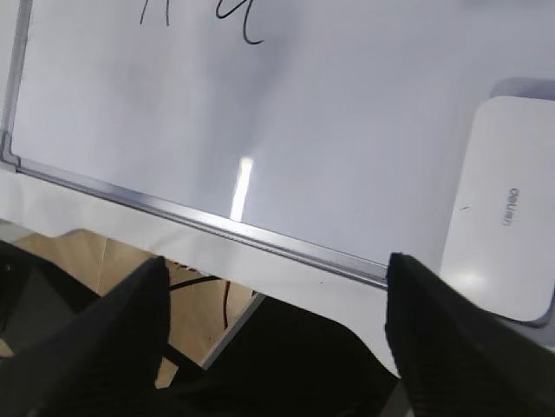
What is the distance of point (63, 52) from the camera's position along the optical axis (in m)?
0.494

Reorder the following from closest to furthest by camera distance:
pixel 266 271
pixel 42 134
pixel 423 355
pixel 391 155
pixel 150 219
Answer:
pixel 423 355 < pixel 391 155 < pixel 266 271 < pixel 150 219 < pixel 42 134

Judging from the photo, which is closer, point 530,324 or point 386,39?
point 530,324

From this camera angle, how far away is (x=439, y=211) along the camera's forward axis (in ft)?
0.990

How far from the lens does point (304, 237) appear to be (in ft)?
1.146

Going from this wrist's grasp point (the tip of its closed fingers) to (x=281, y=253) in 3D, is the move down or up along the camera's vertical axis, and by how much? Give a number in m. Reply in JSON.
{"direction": "down", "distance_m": 0.026}

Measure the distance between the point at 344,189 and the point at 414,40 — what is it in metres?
0.120

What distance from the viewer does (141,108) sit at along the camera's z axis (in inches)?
17.17

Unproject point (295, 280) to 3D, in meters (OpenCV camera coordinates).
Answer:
(0.013, 0.073, 0.356)

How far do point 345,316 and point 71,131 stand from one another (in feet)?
1.194

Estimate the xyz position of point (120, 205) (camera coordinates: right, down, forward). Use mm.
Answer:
(-168, 14, 450)

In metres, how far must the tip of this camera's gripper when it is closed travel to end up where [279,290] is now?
0.250

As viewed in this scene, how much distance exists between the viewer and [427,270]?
10.6 cm

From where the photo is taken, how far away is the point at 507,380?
0.065 m

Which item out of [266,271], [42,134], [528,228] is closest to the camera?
[528,228]

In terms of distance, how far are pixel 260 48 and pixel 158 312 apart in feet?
1.004

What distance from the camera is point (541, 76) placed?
27.5 centimetres

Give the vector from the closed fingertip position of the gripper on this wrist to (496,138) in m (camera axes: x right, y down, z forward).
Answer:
(0.133, -0.058, 0.139)

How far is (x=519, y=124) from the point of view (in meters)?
0.256

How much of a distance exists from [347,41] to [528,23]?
4.85 inches

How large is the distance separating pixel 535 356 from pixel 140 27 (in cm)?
45.6

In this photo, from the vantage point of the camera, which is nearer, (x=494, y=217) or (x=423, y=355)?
(x=423, y=355)

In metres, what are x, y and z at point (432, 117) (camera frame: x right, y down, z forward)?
(0.109, -0.053, 0.305)

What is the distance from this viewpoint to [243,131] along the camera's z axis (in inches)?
14.92

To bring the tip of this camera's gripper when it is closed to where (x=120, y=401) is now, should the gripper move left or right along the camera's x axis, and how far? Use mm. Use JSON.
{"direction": "left", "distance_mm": 31}

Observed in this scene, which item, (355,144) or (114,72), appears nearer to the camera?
(355,144)

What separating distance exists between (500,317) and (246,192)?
21.4 cm
